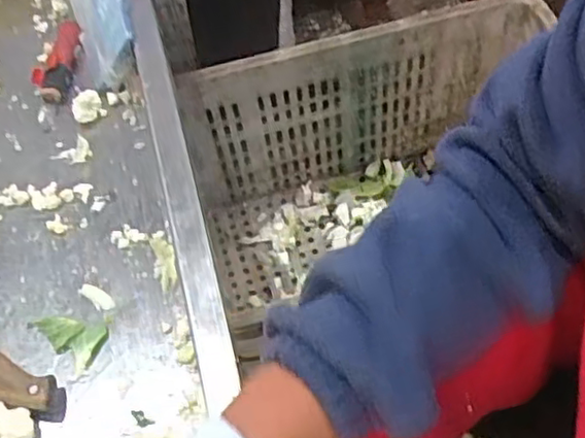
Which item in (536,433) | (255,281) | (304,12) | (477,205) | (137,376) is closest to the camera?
(477,205)

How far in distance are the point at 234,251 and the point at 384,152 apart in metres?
0.289

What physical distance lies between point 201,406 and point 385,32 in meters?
0.591

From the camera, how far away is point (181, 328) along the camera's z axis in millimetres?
548

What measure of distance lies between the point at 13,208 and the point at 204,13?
0.557m

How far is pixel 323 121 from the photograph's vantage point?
1.022 meters

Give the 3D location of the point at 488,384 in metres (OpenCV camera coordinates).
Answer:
(0.097, 0.082, 0.328)

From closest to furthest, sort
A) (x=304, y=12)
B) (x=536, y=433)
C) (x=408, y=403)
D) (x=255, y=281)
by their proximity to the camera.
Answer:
(x=408, y=403) → (x=536, y=433) → (x=255, y=281) → (x=304, y=12)

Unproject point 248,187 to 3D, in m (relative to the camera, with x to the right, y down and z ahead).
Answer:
(-0.068, -0.049, 1.106)

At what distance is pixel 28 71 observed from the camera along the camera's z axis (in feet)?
2.486

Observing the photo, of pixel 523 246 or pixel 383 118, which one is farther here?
pixel 383 118

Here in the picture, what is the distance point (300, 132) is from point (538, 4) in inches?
14.54

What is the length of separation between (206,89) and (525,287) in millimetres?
673

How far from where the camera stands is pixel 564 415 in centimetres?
47.0

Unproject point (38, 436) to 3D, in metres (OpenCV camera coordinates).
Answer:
(-0.189, 0.163, 0.514)

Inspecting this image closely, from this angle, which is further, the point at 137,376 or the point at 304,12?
the point at 304,12

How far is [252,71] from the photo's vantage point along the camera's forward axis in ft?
2.956

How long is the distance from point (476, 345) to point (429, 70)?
0.739 metres

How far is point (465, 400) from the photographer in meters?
0.329

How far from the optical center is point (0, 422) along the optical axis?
0.513 meters

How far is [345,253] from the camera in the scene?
1.143ft

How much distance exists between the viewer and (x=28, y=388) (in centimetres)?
51.2

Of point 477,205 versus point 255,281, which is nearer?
point 477,205
